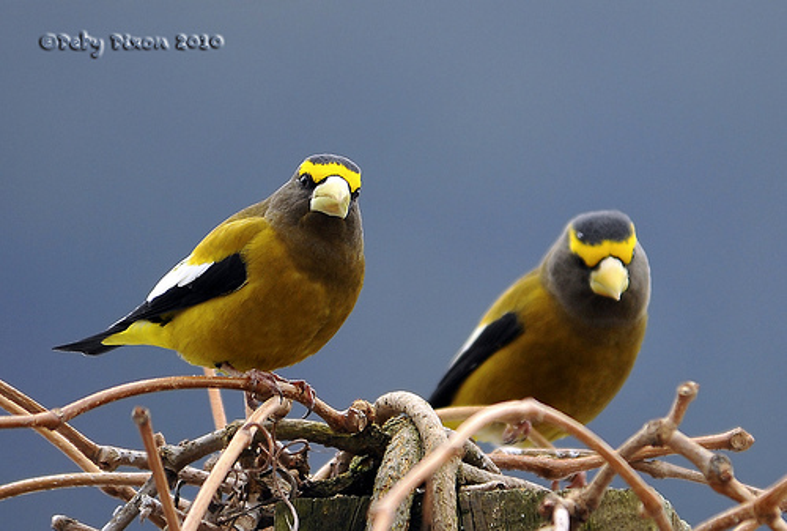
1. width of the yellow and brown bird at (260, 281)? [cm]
6.6
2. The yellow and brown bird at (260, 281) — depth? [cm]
57.2
